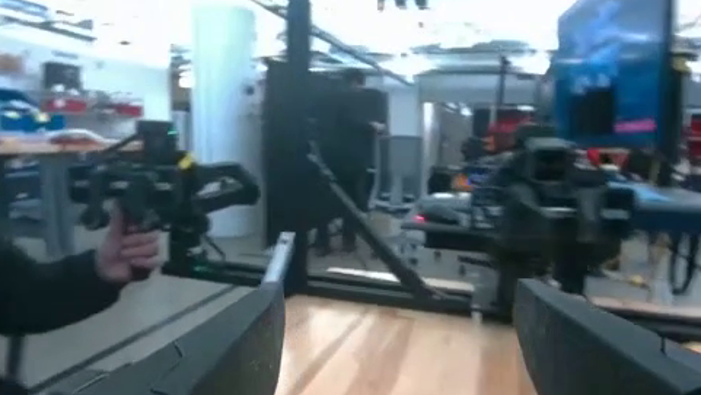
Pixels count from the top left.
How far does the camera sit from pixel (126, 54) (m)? It's about 4.559 metres away.
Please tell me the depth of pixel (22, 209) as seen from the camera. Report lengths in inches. That's 130.8 inches.
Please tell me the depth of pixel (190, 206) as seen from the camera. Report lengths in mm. Somewhere near 879 millimetres.
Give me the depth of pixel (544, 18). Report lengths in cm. Estimated at 450.5 centimetres.
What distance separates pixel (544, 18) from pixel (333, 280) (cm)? Around 450.5 centimetres.
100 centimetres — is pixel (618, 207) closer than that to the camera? yes
